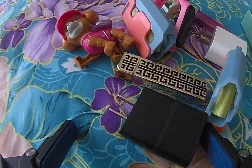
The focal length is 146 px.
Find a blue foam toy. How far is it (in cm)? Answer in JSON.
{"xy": [225, 97], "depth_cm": 9.0}
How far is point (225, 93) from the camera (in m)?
0.09
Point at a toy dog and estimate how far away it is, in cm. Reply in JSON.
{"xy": [86, 34], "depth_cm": 12.7}
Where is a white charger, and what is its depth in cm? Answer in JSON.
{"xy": [224, 46], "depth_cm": 12.7}
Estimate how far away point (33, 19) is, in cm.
17.2
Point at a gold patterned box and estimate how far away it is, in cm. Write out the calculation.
Position in the image: (164, 77)
Edges: (119, 62), (206, 95)
Size in the image = sqrt((206 - 119)**2 + (95 - 62)**2) = 93 px
True size ~ 8.0 cm
Distance from the camera = focal length * true size / size in the image = 146 * 8.0 / 93 = 12.6 cm
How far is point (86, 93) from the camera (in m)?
0.12
